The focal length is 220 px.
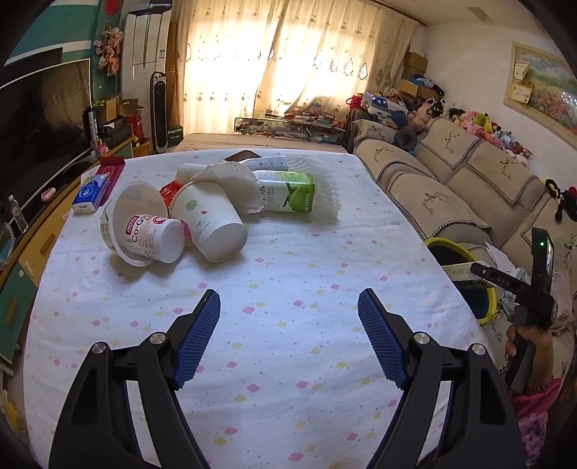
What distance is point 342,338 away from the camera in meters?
0.194

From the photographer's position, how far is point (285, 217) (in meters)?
0.321

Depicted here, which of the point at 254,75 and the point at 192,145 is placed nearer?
the point at 192,145

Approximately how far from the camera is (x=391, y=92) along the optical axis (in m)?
2.126

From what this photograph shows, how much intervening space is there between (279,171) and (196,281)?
0.191m

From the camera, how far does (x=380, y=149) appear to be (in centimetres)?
166.7

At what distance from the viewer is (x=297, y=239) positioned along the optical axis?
0.953 ft

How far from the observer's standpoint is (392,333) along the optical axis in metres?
0.077

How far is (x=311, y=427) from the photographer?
5.05 inches

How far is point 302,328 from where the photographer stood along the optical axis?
19.9 centimetres

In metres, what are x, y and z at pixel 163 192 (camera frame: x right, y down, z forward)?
(-0.200, -0.074, 0.319)

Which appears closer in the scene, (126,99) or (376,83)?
(126,99)

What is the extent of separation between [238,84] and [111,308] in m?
2.798

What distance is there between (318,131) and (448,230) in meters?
1.926

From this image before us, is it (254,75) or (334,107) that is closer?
(254,75)

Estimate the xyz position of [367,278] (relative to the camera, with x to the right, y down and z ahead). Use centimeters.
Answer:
(9.9, 4.9, 25.7)

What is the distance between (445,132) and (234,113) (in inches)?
93.30
